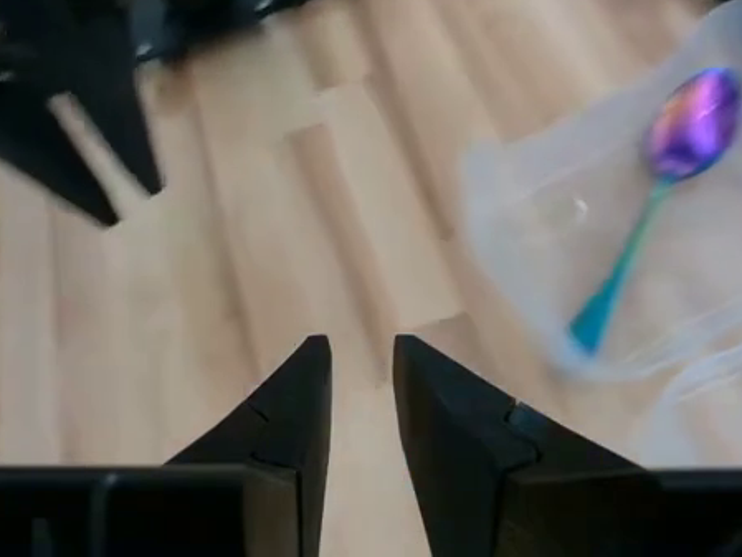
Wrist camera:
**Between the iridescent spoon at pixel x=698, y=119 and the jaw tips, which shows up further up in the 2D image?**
In the 2D image, the iridescent spoon at pixel x=698, y=119 appears further up.

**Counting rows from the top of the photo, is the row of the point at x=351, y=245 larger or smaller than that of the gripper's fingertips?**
The row number is smaller for the point at x=351, y=245.

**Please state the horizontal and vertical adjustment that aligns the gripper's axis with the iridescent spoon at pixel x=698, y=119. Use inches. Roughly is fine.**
You'd move 8 inches right and 1 inch up.

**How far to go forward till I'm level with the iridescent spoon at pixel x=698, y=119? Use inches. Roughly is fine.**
About 8 inches along the axis.

